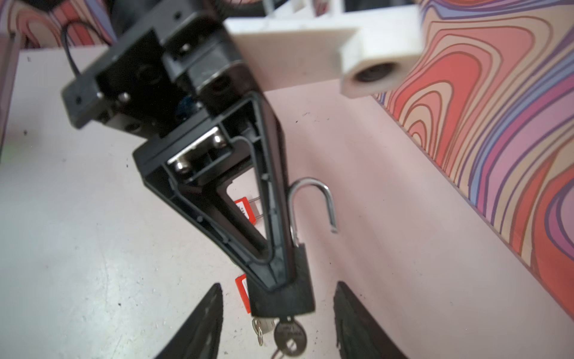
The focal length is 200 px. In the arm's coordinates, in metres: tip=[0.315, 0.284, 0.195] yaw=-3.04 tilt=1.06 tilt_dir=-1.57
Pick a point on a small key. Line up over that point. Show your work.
Small key: at (290, 334)
Spot straight below the gripper: (273, 294)
Error right in the image ≈ 0.010 m
Error up in the image ≈ -0.015 m
Image right, in the arm's axes = (cos(yaw), sin(yaw)) = (cos(-3.04), sin(-3.04)) = (-0.995, -0.101)
Image up, in the arm's axes = (-sin(yaw), cos(yaw)) = (0.101, -0.995)
Move = error right × image right + error up × image up = 0.010 × (-0.995, -0.101) + (-0.015) × (0.101, -0.995) = (-0.011, 0.014) m
New position = tip + move = (0.315, 0.284) + (-0.011, 0.014) = (0.304, 0.298) m
Distance to move = √((-0.011)² + 0.014²) = 0.018 m
Lined up before the move (within 0.02 m)? 0.018 < 0.02, so yes
